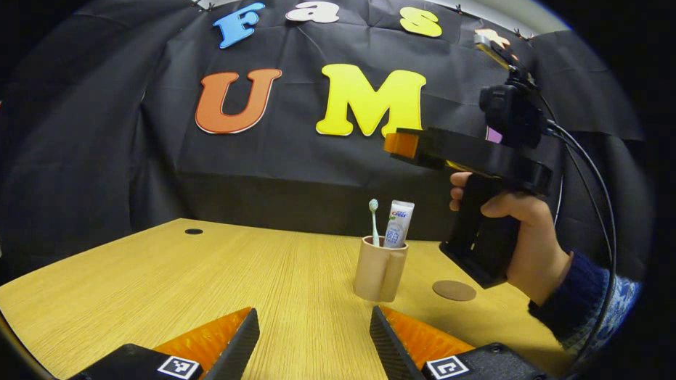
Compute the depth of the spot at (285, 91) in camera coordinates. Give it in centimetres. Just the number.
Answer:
69.2
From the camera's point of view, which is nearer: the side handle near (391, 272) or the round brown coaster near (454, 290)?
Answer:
side handle
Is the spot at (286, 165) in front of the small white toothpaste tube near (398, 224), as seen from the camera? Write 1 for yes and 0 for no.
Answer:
0
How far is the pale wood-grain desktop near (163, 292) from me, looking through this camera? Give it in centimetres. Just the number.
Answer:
22.1
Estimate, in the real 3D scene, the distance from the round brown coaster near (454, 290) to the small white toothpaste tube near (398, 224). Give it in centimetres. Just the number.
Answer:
20.2
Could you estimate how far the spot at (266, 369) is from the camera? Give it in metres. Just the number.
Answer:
0.140
